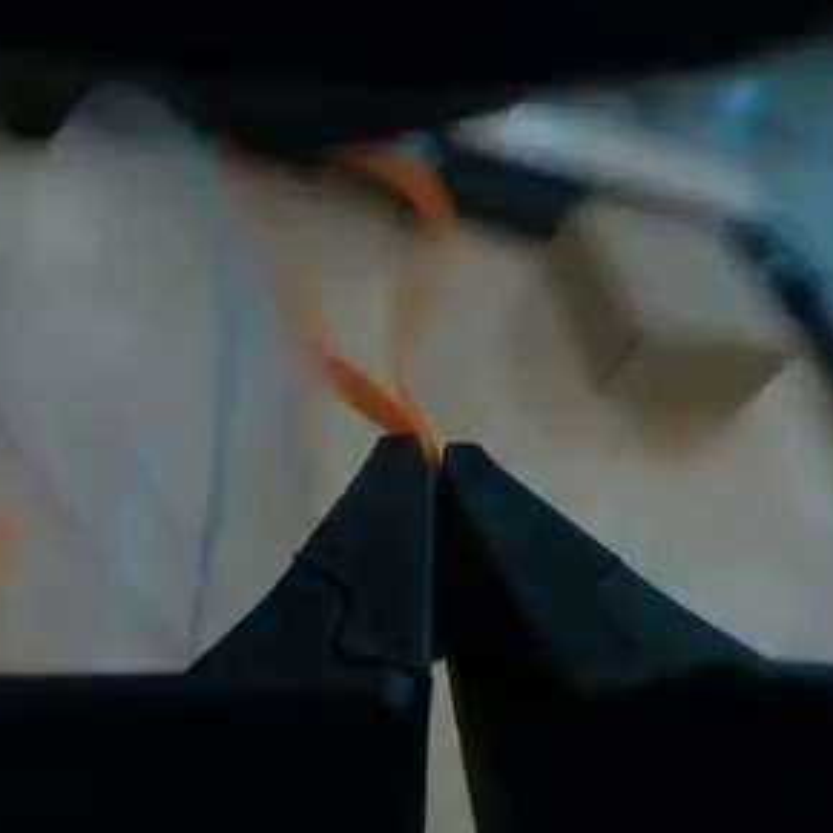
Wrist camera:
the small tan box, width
14.2cm
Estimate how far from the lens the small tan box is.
48.9cm
